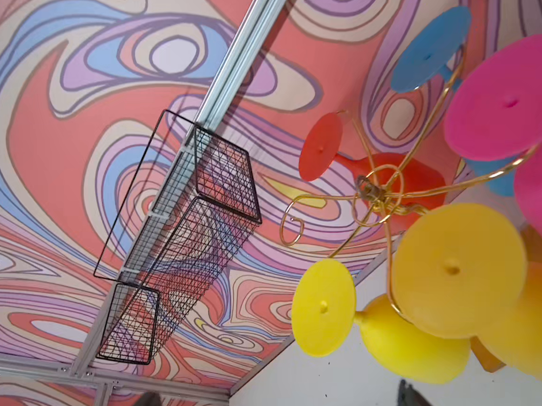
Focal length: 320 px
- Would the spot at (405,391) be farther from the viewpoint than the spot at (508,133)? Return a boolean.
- False
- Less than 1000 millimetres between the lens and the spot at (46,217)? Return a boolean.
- True
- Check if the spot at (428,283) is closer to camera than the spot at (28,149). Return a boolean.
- True
